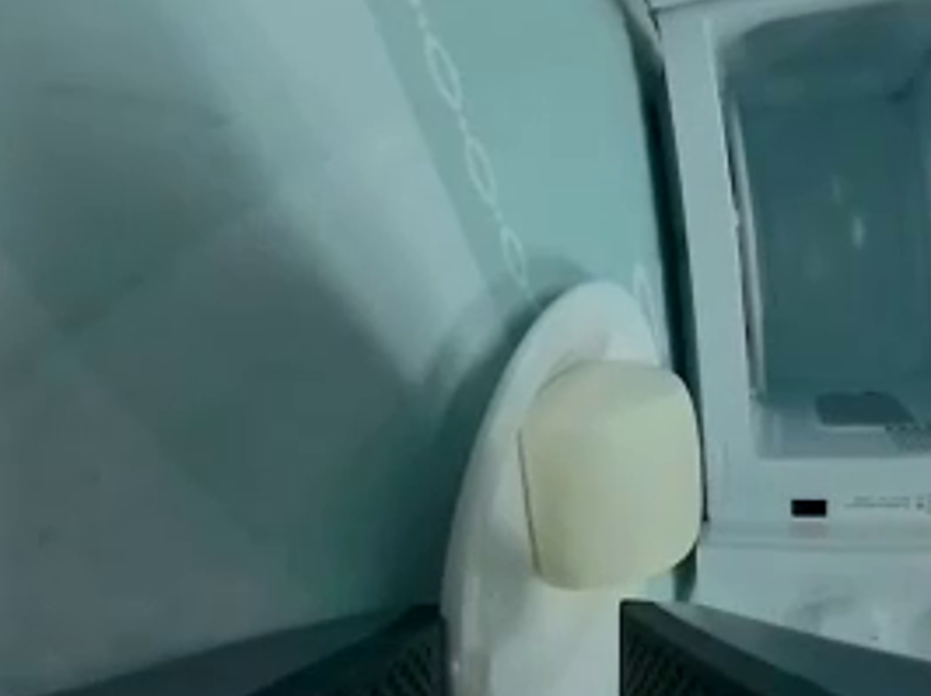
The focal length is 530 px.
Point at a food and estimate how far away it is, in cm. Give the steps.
Pixel: (607, 477)
Endpoints: (609, 361), (609, 589)
Apparent size = 589 - 361 = 228 px
Actual size: about 6.5 cm
Distance from the camera = focal length * actual size / apparent size = 530 * 6.5 / 228 = 15.1 cm
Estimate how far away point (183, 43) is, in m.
0.063
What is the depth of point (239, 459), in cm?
7.3
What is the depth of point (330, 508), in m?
0.088
